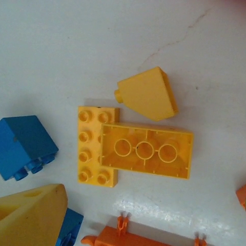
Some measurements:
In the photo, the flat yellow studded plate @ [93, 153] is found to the left of the gripper.
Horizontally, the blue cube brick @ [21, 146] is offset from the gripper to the left.
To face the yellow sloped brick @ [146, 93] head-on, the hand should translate 0.01 meters to the left and 0.03 meters up.
